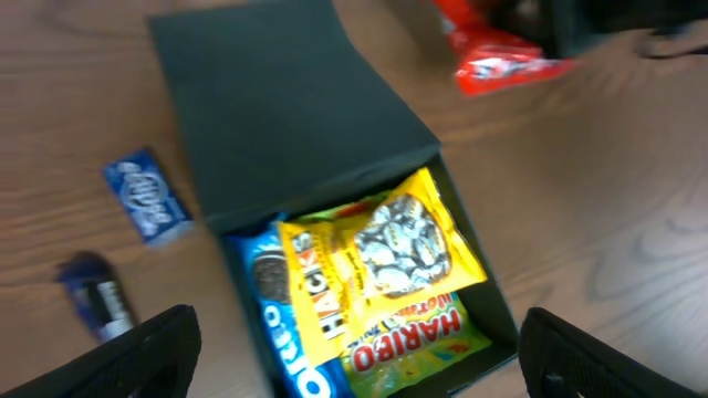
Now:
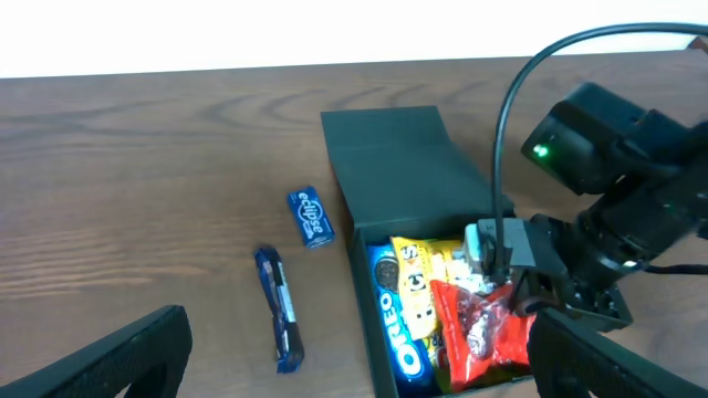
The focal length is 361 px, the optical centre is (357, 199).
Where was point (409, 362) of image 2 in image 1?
[314, 390]
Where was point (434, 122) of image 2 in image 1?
[328, 18]
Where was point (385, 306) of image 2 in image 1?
[272, 323]
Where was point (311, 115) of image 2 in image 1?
[130, 22]
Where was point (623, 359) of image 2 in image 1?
on the gripper
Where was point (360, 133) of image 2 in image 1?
[216, 46]
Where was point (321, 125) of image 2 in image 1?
[150, 42]
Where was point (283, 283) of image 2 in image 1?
[115, 316]
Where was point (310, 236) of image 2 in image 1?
[148, 231]
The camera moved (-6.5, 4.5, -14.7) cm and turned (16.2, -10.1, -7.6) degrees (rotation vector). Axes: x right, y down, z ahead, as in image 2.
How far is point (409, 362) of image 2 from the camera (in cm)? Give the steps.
Match in image 1: (314, 390)
Lens distortion: small
With the camera's turn undone = (314, 390) rotated by (-16.2, 10.1, 7.6) degrees = (338, 539)
Parallax in y = 539 − 362 = 177 px
Pixels from centre = 539 − 199 = 340 px
Depth = (focal length × move down − pixels from centre × move ahead) / parallax = (361 × 4.5 − 340 × (-14.7)) / 177 = (1624.5 − (-4998)) / 177 = 6622.5 / 177 = 37.4 cm
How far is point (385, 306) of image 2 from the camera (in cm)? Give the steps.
Match in image 1: (272, 323)
Lens distortion: small
With the camera's turn undone = (272, 323) rotated by (-16.2, 10.1, 7.6) degrees = (305, 436)
Parallax in y = 436 − 306 = 130 px
Pixels from centre = 436 − 199 = 237 px
Depth = (focal length × move down − pixels from centre × move ahead) / parallax = (361 × 4.5 − 237 × (-14.7)) / 130 = (1624.5 − (-3483.9)) / 130 = 5108.4 / 130 = 39.3 cm
